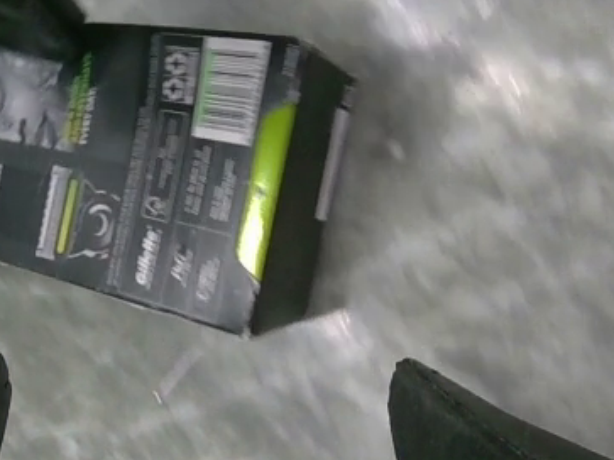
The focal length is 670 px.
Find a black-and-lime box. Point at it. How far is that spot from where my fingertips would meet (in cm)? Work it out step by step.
Where the fingertips would meet: at (193, 373), depth ≈ 14.9 cm
Black-and-lime box: at (158, 171), depth ≈ 23.0 cm
Forward = object depth − fingertip depth = 23.0 − 14.9 = 8.1 cm
Right of the fingertips ≈ -1.5 cm
Down from the fingertips ≈ -5.9 cm
Total distance = √(forward² + right² + down²) = √(8.1² + (-1.5)² + (-5.9)²) = 10.1 cm
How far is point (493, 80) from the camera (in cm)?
22.6
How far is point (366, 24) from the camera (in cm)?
24.5
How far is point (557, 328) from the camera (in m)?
0.223
